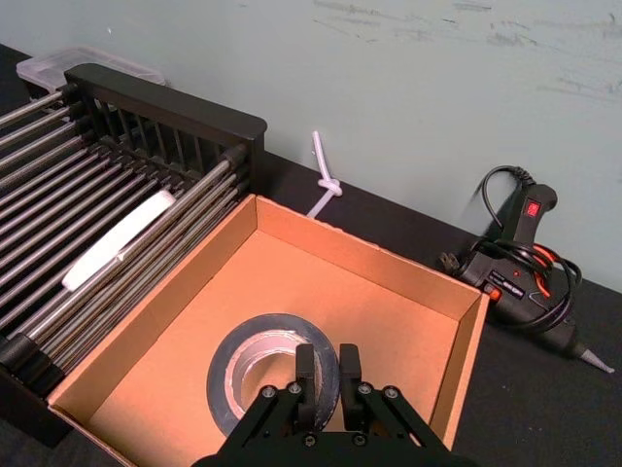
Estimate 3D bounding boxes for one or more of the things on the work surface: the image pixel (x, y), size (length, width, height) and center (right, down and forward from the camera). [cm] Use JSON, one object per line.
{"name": "black glue gun", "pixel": [515, 270], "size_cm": [14.7, 8.5, 6.7], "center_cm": [15.5, 2.9, 28.5]}

